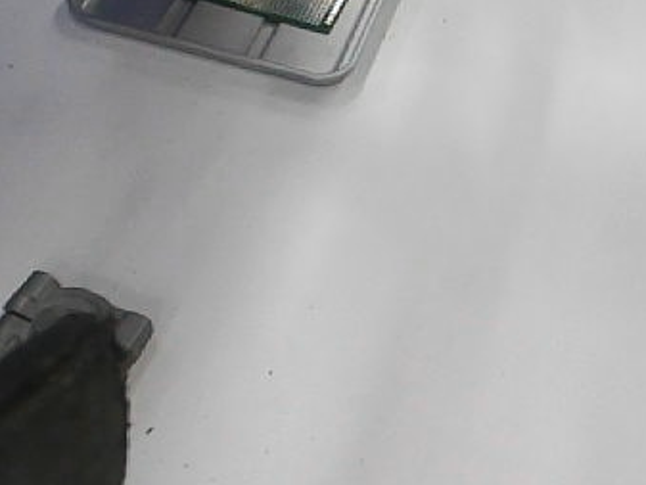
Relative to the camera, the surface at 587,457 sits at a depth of thirty-four centimetres.
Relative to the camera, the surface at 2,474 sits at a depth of nine centimetres.
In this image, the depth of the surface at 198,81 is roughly forty-four centimetres.
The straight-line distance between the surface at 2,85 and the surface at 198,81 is nine centimetres.
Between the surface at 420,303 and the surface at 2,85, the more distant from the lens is the surface at 2,85.
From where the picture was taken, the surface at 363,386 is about thirty-six centimetres away.
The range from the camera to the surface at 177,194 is forty-one centimetres.
